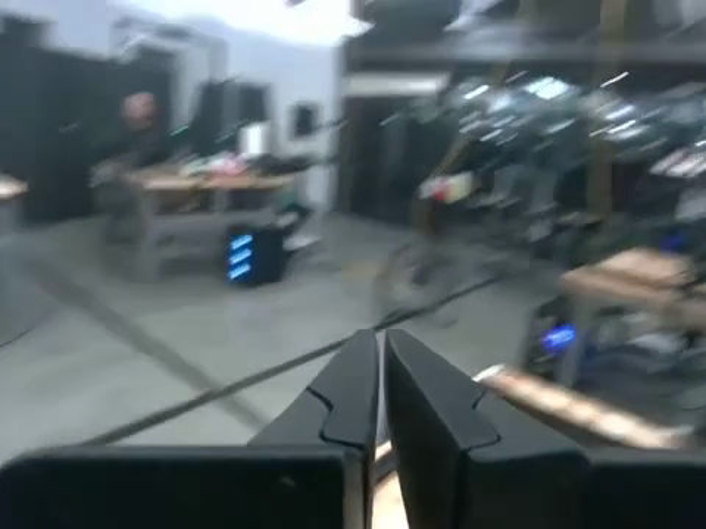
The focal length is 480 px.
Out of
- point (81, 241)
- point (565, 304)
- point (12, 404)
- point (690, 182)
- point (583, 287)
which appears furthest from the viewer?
point (81, 241)

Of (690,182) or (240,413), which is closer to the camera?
(690,182)

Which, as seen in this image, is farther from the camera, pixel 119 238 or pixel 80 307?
pixel 119 238

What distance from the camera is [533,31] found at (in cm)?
425.6

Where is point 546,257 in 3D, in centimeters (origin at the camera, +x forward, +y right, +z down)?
(450.3, 181.6, -6.1)

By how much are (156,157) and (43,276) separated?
1215 mm

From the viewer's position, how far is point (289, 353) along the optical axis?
2.768 m

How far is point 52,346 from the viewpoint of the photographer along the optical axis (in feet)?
8.277

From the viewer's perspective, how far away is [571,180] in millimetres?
4227

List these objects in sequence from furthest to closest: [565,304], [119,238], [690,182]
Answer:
[119,238] > [565,304] > [690,182]

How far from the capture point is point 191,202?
3.548 meters

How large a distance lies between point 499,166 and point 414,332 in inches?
84.28

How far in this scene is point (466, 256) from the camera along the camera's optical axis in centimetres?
487.4

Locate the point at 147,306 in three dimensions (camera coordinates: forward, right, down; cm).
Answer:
(318.5, -138.8, 28.4)

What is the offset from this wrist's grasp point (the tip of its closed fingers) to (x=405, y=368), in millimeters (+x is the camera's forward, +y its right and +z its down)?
(-23, 1, -1)

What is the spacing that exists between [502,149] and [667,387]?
107.87 inches

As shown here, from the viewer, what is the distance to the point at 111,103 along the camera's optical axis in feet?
13.666

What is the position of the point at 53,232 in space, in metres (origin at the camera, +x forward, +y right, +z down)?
(4.292, -2.748, -0.290)

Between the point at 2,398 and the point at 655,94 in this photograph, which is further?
the point at 655,94

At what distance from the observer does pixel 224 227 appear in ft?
11.980

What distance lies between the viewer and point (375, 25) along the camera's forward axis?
16.243 ft

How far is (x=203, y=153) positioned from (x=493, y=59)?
2.789m

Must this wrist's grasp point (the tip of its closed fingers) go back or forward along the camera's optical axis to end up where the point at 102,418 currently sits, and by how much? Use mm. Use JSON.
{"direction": "forward", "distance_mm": 1899}

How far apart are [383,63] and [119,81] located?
2.558 metres

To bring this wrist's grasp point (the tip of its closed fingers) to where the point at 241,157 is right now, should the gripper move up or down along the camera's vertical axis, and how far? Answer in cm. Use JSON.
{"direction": "up", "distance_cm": 84.9}

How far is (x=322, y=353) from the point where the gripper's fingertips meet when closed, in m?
2.774

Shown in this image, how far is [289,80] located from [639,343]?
3.971m
